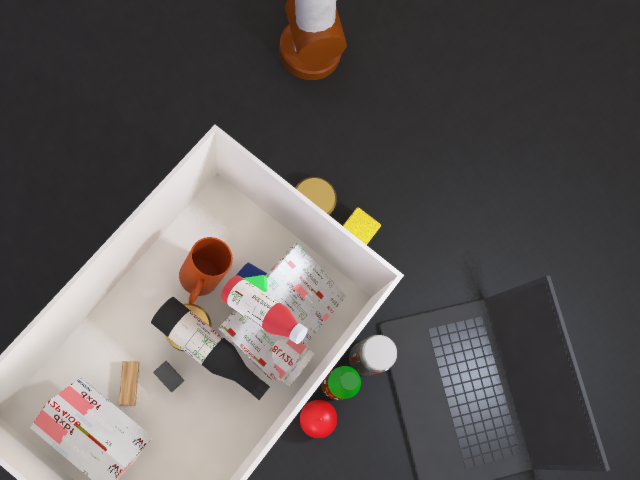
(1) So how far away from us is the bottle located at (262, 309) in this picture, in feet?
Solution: 3.7
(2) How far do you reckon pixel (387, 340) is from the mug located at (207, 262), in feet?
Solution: 1.2
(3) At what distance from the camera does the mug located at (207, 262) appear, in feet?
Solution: 4.4
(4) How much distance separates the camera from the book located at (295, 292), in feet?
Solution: 4.1
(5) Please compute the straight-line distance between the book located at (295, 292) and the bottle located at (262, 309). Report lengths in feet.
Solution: 0.4
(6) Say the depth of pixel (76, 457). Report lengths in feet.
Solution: 3.8
